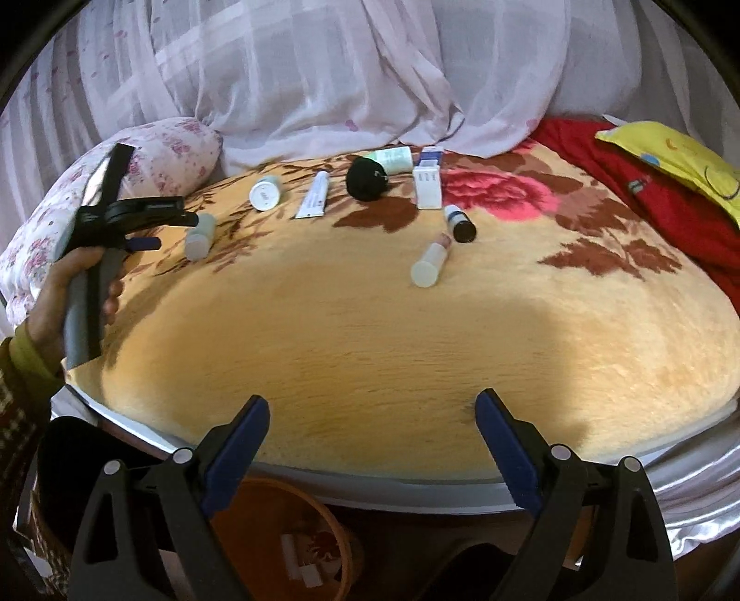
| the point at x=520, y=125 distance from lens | 38.4 cm |
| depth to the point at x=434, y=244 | 20.5 cm |
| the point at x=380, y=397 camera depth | 12.6 cm |
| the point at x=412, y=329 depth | 14.6 cm |
